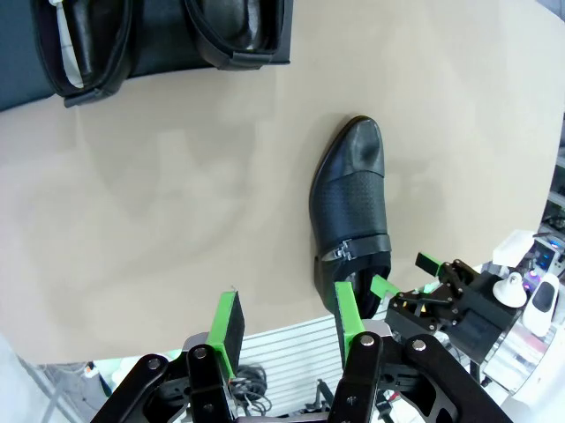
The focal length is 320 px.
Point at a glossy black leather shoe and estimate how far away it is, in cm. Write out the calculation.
Pixel: (348, 215)
Endpoints: (311, 221), (385, 215)
Size in the image = √((385 − 311)² + (221 − 215)²) = 74 px
Physical size ≈ 9.6 cm
Distance from the camera = focal length × physical size ÷ size in the image = 320 × 9.6 ÷ 74 = 41.5 cm
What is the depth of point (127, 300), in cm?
39.6
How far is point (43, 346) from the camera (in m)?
0.378
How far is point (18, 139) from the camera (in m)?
0.268
